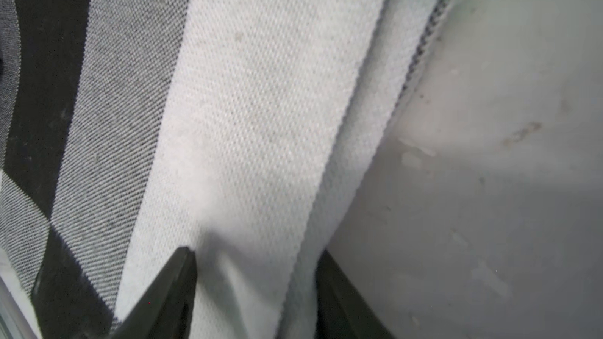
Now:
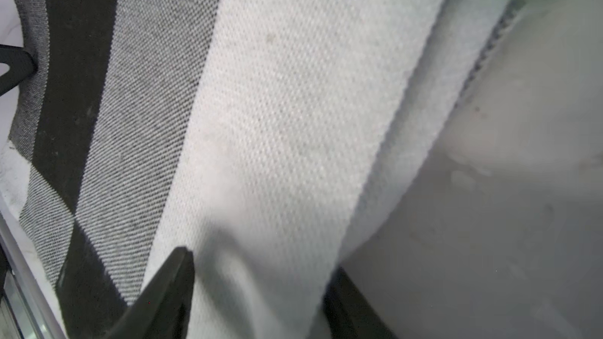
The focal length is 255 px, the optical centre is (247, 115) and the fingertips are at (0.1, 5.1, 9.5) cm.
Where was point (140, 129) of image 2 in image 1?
[116, 129]
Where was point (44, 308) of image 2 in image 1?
[20, 321]
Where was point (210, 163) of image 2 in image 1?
[185, 157]
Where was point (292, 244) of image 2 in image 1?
[266, 223]
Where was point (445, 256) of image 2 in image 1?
[401, 230]
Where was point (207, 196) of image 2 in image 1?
[183, 190]
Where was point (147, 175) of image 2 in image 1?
[123, 174]
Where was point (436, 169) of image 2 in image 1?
[389, 151]
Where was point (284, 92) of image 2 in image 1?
[254, 86]
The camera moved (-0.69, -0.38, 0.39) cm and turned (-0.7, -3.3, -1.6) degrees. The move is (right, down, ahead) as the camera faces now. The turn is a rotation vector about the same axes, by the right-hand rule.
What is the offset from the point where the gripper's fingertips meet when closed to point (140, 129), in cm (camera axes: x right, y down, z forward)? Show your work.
Match in image 1: (116, 129)
Lens distortion: small
Without the rotation = (116, 129) rotated by (0.7, 3.3, 1.6) degrees = (134, 122)
Parallax in y = 122 − 129 = -7 px, too small to triangulate
Estimated depth ≈ 12.9 cm
Right of the camera = (x − centre x) × depth / focal length = (140 − 247) × 12.9 / 255 = -5.4 cm
Down from the camera = (y − centre y) × depth / focal length = (129 − 115) × 12.9 / 255 = 0.7 cm
Offset = (right, down, depth) − fingertips = (-5.4, 0.7, 12.9) − (0.1, 5.1, 9.5) = (-5.5, -4.4, 3.4) cm
Between the fingers? no
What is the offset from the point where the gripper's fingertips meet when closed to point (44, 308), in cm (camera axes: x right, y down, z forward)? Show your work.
Match in image 1: (20, 321)
Lens distortion: small
Without the rotation = (20, 321) rotated by (0.7, 3.3, 1.6) degrees = (42, 300)
Parallax in y = 300 − 308 = -8 px, too small to triangulate
Estimated depth ≈ 22.4 cm
Right of the camera ≈ -17.9 cm
Down from the camera ≈ 15.8 cm
Offset = (right, down, depth) − fingertips = (-17.9, 15.8, 22.4) − (0.1, 5.1, 9.5) = (-18.0, 10.7, 12.9) cm
Between the fingers? no
